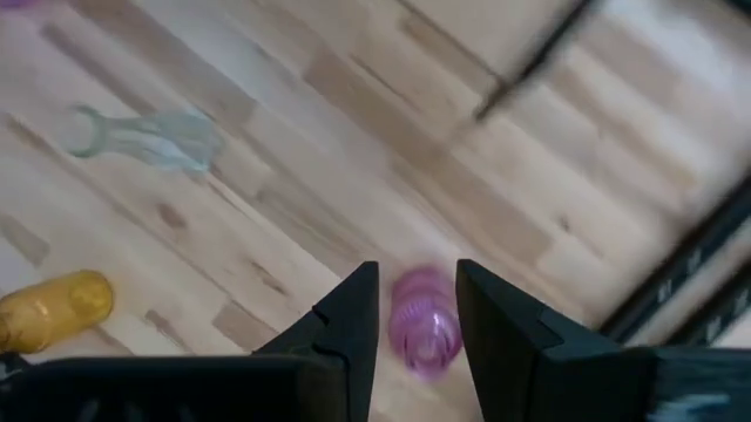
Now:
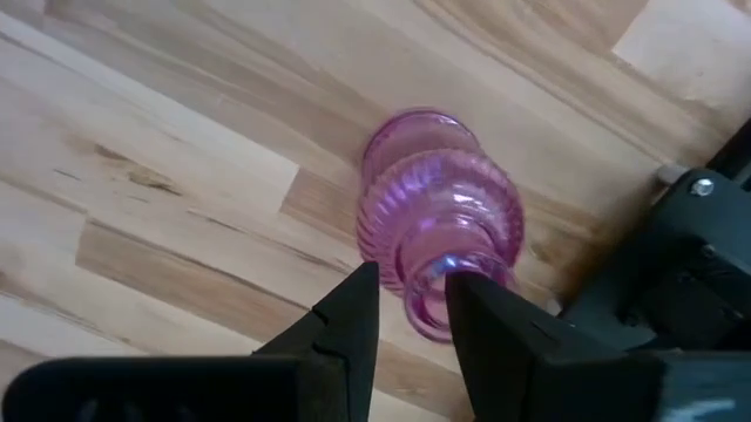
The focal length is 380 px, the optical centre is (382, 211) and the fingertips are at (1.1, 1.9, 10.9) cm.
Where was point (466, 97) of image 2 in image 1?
[446, 262]
